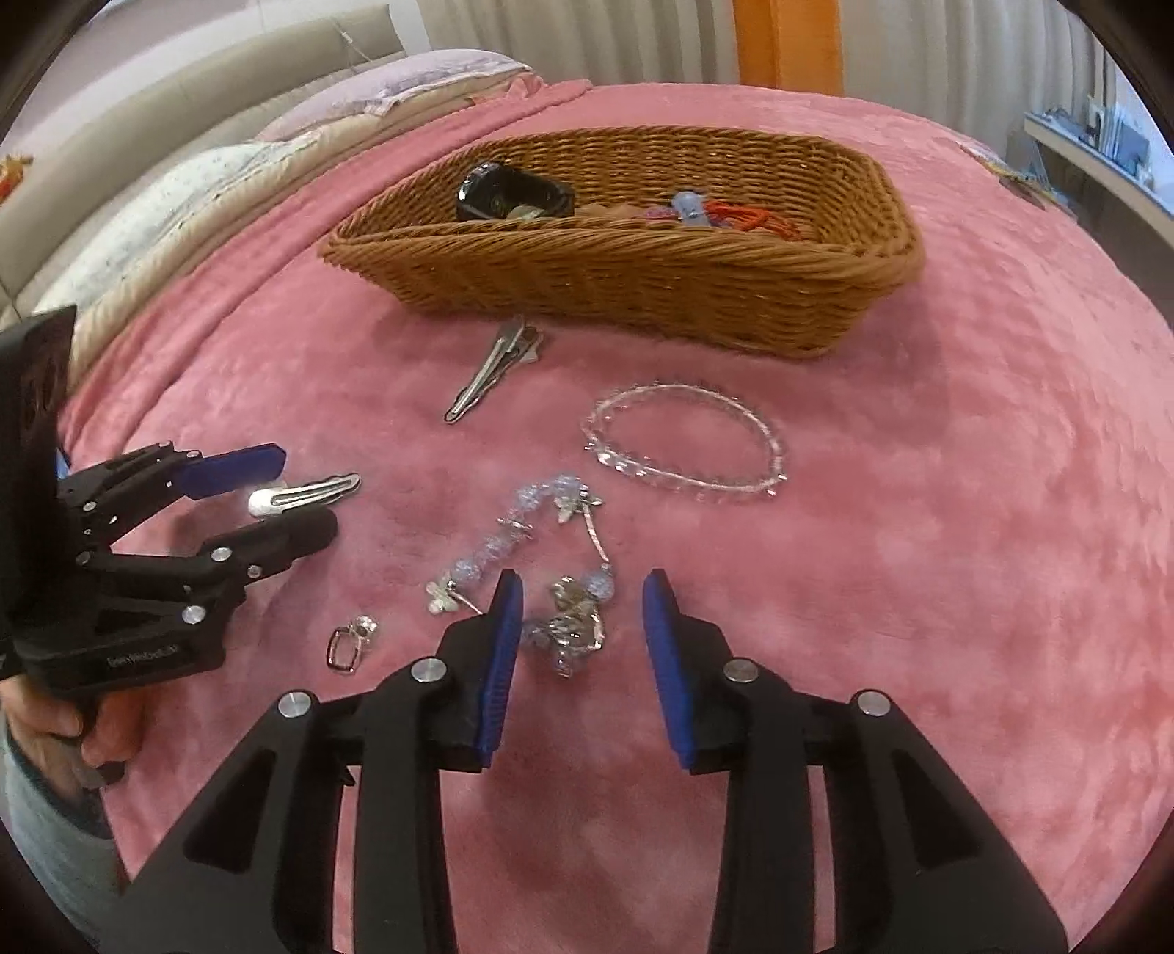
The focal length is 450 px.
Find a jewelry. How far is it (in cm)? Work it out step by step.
Pixel: (609, 455)
Opposite edges: (591, 413), (783, 461)
Apparent size = √((783 - 591)² + (461 - 413)²) = 198 px
Actual size ≈ 7.0 cm
Distance = focal length · actual size / apparent size = 450 · 7.0 / 198 = 15.9 cm
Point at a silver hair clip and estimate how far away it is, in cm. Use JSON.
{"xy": [266, 501], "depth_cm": 15.4}
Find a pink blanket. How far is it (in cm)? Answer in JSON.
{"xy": [963, 544], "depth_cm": 10.7}
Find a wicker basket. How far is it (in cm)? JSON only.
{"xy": [719, 286], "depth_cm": 13.9}
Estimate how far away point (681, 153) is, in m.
0.234
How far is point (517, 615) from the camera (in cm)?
10.5
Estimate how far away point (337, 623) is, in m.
0.130
